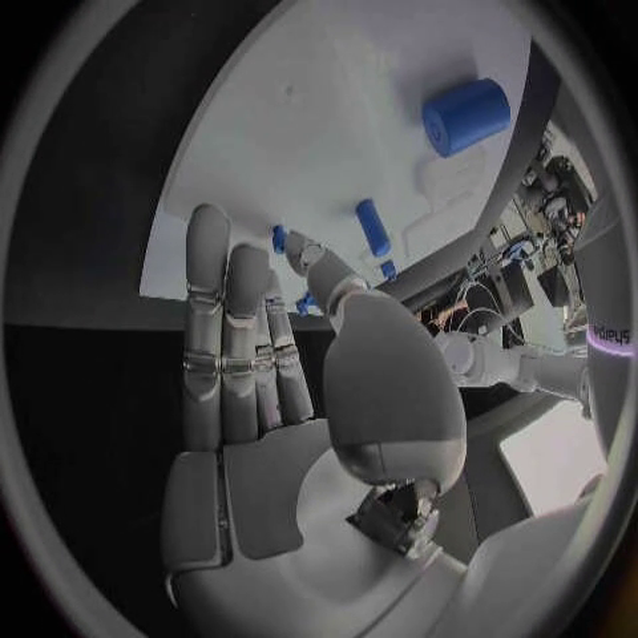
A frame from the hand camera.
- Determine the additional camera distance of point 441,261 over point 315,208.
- 10.7 inches.
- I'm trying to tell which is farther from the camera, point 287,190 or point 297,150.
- Point 287,190.
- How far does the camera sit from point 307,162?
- 4.0 inches.
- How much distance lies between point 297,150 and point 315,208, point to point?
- 1.9 inches.
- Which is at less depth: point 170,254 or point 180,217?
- Point 180,217.
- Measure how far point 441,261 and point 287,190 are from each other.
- 18.9 inches.
